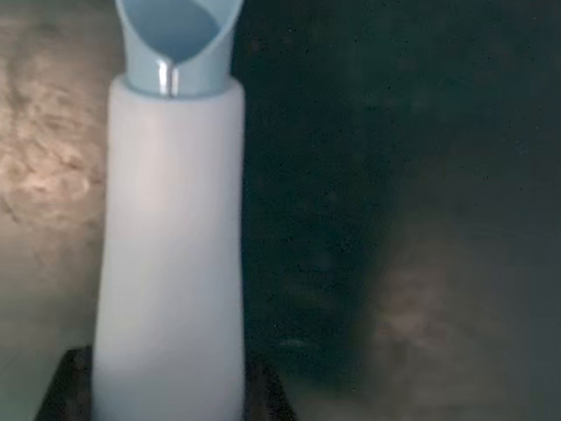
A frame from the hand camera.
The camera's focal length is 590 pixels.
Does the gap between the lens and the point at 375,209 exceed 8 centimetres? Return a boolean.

True

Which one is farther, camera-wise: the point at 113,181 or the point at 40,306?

point at 40,306

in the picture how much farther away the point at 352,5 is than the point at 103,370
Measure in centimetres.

2.2

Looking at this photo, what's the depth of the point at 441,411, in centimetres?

12.7

